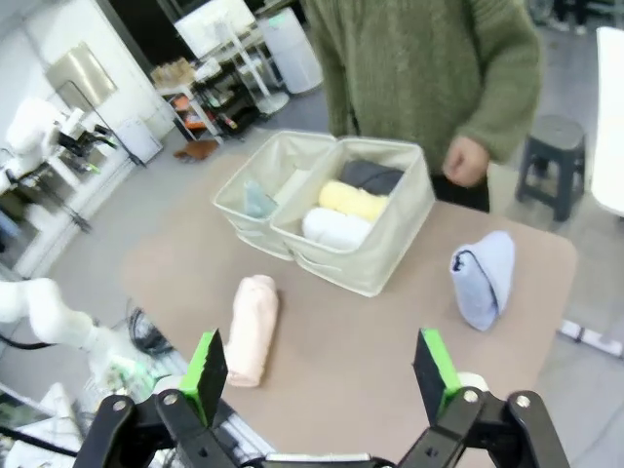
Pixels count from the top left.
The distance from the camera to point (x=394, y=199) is 61 cm.
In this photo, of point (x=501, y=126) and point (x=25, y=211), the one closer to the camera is point (x=501, y=126).
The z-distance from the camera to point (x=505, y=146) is 55 cm.
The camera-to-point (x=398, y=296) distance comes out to 64 cm.
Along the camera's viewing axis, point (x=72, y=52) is 297 cm out.
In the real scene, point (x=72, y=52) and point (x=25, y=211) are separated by 191 cm, point to point.
